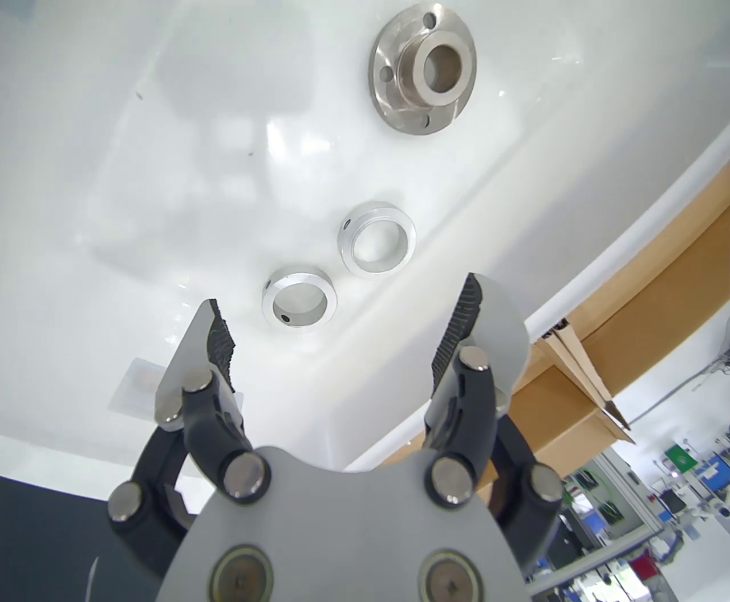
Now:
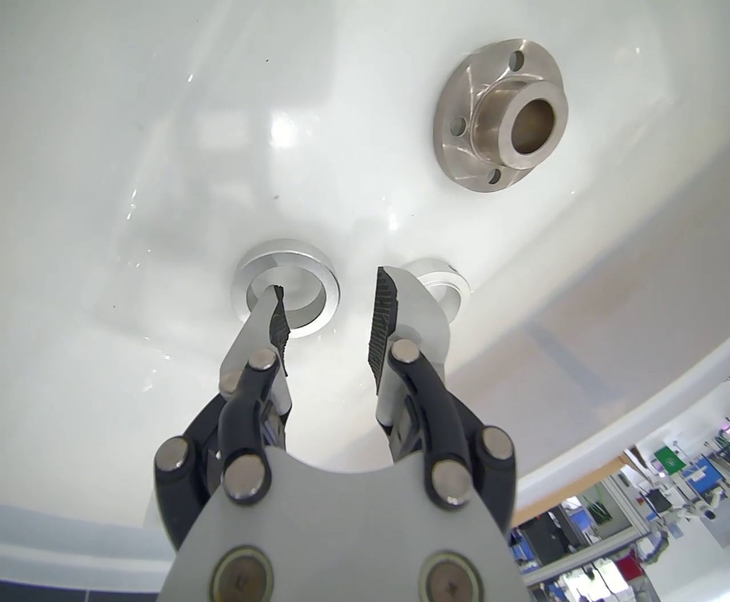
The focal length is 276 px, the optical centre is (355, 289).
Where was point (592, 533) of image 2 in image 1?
[606, 537]
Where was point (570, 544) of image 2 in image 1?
[583, 546]
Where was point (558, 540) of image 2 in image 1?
[571, 544]
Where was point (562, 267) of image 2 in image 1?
[511, 215]
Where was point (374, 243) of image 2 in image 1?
[332, 186]
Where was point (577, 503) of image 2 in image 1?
[588, 505]
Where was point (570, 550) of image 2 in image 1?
[583, 553]
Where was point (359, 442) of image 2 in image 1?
[343, 402]
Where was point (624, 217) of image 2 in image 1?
[562, 166]
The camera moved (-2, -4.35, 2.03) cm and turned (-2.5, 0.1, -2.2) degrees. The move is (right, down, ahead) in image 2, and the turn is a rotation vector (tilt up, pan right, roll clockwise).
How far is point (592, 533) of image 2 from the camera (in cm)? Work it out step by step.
In image 1: (606, 537)
Lens distortion: too large to triangulate
Depth by eye: about 194.1 cm
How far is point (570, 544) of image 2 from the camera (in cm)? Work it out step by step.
In image 1: (583, 546)
Lens distortion: too large to triangulate
Depth by eye: about 209.6 cm
